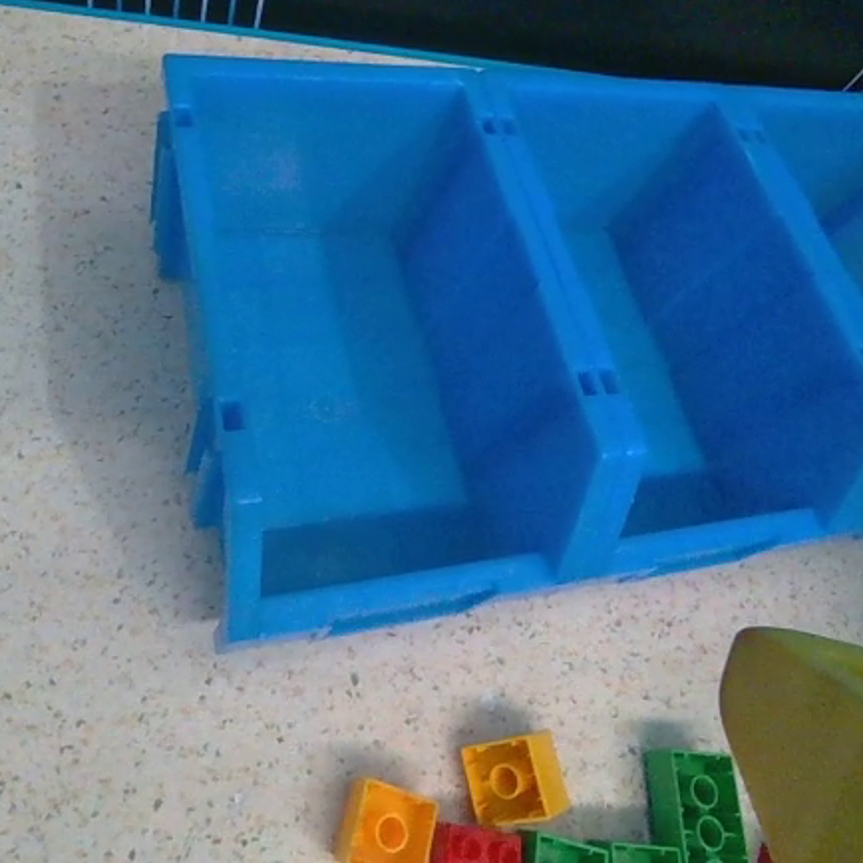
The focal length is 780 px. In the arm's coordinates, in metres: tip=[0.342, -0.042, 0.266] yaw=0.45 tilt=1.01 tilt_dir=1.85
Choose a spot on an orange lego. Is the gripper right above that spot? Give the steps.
Orange lego: pixel (514, 776)
Going straight down, the gripper lands at: (169, 770)
Error right in the picture ≈ 0.144 m
Error up in the picture ≈ 0.002 m
Picture right, in the arm's axes = (cos(yaw), sin(yaw)) = (cos(0.45), sin(0.45)) = (0.900, 0.435)
Picture up, in the arm's axes = (-sin(yaw), cos(yaw)) = (-0.435, 0.900)
Move = error right × picture right + error up × picture up = 0.144 × (0.900, 0.435) + 0.002 × (-0.435, 0.900) = (0.129, 0.064) m
Target = tip + move = (0.342, -0.042) + (0.129, 0.064) = (0.471, 0.022) m
Length of the move = √(0.129² + 0.064²) = 0.144 m
Lined up (within 0.02 m)? 0.144 ≥ 0.02, so no
